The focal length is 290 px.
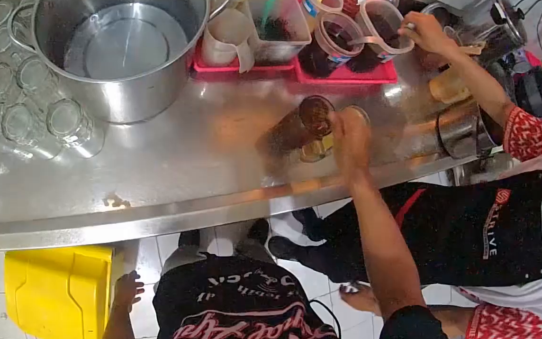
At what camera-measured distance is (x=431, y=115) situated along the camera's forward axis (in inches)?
35.77

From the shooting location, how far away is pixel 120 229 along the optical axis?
1.786 ft

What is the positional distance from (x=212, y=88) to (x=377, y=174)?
1.779 feet

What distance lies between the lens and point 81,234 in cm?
51.4

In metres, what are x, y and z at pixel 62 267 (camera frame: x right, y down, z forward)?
(-0.626, 0.315, 0.688)

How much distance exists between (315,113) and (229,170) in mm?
540

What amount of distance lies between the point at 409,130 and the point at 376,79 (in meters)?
0.198

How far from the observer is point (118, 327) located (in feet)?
1.675

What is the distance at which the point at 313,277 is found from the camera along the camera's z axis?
1481 mm

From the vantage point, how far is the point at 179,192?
1.961 ft

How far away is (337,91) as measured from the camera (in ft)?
2.591

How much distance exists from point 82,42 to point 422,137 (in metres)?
1.025

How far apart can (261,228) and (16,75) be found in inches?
50.81

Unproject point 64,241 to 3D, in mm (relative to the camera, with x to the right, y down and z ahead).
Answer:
(-435, 162, 496)

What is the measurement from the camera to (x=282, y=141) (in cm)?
71.7

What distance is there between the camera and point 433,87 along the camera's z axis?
91.9 cm

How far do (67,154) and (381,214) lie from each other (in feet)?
2.097

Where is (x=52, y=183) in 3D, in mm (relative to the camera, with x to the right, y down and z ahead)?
(-476, 36, 510)
